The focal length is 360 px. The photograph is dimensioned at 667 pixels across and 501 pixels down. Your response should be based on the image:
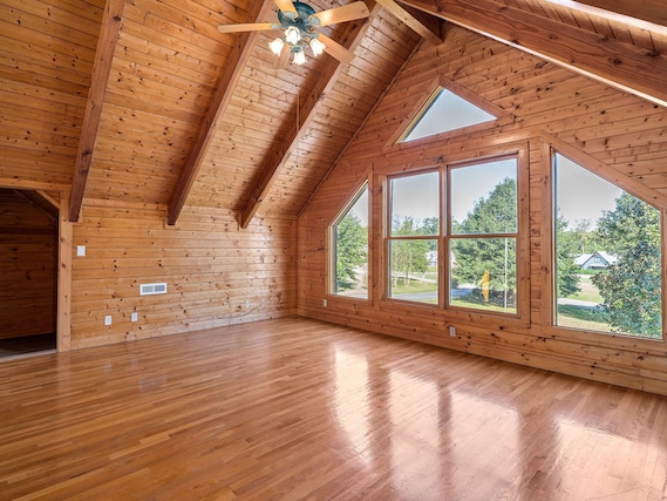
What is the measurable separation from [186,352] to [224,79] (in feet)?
11.2

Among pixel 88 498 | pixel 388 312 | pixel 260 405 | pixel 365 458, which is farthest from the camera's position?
pixel 388 312

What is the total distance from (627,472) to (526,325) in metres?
2.08

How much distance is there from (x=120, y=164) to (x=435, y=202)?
4.32 m

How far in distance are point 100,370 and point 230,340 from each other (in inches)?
66.6

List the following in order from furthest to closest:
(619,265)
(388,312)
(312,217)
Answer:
(312,217)
(388,312)
(619,265)

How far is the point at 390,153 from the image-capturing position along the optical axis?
18.3ft

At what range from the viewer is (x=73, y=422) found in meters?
2.69

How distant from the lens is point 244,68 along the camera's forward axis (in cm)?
417

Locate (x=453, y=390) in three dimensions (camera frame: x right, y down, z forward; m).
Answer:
(1.14, 1.33, 3.43)

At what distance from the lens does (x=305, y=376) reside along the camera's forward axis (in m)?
3.75

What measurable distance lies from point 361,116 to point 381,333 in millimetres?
3517

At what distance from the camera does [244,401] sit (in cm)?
310

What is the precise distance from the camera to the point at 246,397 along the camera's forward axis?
10.5ft

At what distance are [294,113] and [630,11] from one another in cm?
397

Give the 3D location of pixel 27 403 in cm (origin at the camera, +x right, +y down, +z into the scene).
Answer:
(-268, 133, 304)

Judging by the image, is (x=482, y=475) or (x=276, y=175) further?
(x=276, y=175)

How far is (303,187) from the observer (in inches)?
262

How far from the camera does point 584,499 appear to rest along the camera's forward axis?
76.2 inches

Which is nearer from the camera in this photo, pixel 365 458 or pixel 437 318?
pixel 365 458

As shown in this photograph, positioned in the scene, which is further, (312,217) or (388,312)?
(312,217)

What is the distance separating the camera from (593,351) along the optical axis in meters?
3.73

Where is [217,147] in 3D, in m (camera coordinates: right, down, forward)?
(-1.65, -1.46, 5.01)
